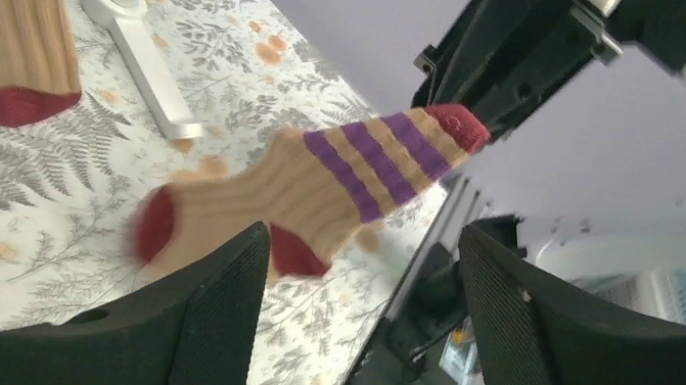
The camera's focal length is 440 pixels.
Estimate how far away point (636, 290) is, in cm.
72.3
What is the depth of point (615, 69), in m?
0.65
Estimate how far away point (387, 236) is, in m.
0.58
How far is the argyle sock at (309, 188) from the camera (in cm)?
24.3
